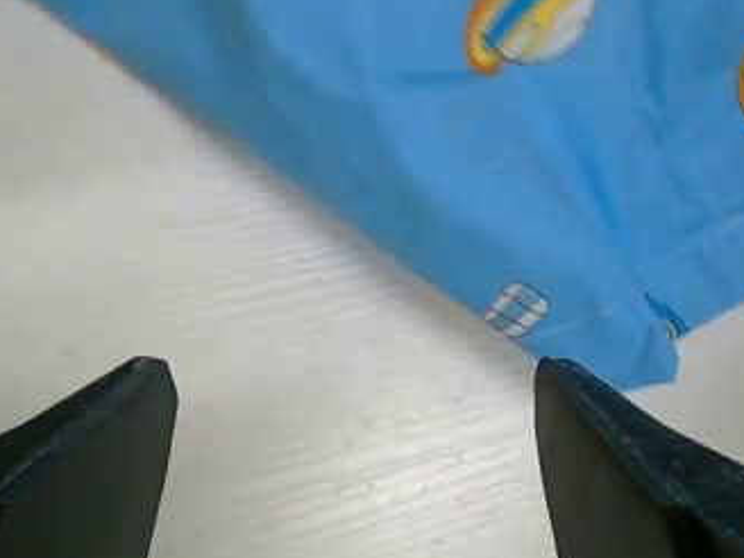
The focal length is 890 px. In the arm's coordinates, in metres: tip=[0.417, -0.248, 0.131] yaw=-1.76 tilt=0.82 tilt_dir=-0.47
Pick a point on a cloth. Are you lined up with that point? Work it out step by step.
Cloth: pixel (615, 14)
Going straight down, the gripper lands at: (256, 298)
Error right in the image ≈ 0.106 m
Error up in the image ≈ 0.081 m
Image right, in the arm's axes = (cos(yaw), sin(yaw)) = (cos(-1.76), sin(-1.76)) = (-0.188, -0.982)
Image up, in the arm's axes = (-sin(yaw), cos(yaw)) = (0.982, -0.188)
Move = error right × image right + error up × image up = 0.106 × (-0.188, -0.982) + 0.081 × (0.982, -0.188) = (0.060, -0.119) m
Target = tip + move = (0.417, -0.248) + (0.060, -0.119) = (0.477, -0.367) m
Length of the move = √(0.060² + (-0.119)²) = 0.133 m
Lined up (within 0.02 m)? 0.133 ≥ 0.02, so no
